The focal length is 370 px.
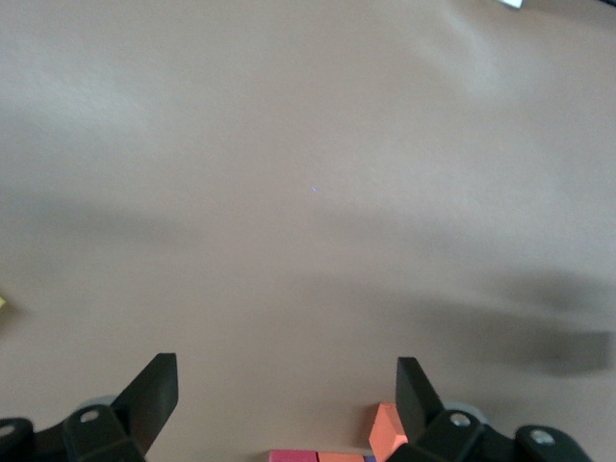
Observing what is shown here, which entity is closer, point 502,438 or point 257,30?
point 502,438

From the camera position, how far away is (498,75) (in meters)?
0.427

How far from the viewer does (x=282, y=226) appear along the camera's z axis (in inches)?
16.79

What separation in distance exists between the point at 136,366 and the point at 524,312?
19.42 inches

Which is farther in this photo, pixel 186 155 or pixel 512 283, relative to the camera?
pixel 512 283

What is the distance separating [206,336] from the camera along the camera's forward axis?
43.9 cm

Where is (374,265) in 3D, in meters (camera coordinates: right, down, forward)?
(0.077, 0.036, 0.450)

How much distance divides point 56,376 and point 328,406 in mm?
325

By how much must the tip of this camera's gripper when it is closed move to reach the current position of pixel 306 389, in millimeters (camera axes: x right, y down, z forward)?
(5, 132, 305)

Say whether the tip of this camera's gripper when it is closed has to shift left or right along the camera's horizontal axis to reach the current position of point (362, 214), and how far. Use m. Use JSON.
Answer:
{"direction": "right", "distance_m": 0.070}

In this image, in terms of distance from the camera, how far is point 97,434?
9.8cm

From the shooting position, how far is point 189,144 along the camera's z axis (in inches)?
15.63

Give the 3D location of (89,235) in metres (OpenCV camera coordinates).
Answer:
(-0.240, 0.000, 0.400)

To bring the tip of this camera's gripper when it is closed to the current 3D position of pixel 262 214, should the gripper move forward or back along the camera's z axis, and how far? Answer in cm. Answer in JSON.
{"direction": "forward", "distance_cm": 25.7}

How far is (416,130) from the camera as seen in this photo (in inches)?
16.79

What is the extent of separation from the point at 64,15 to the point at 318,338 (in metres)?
0.432

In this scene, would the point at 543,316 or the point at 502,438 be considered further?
the point at 543,316

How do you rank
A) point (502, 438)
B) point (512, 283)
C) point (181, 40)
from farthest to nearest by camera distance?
point (512, 283) → point (181, 40) → point (502, 438)

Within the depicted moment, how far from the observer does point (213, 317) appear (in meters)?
0.436

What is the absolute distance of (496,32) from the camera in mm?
417

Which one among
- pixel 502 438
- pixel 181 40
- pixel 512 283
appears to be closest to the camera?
pixel 502 438

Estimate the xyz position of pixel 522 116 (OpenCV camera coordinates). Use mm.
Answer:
(251, -140, 440)

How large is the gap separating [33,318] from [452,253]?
491mm

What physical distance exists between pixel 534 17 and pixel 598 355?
454 millimetres

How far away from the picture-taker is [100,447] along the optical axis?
9.1 centimetres

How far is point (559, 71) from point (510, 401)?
1.420ft

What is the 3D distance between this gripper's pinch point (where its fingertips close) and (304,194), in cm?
28.1
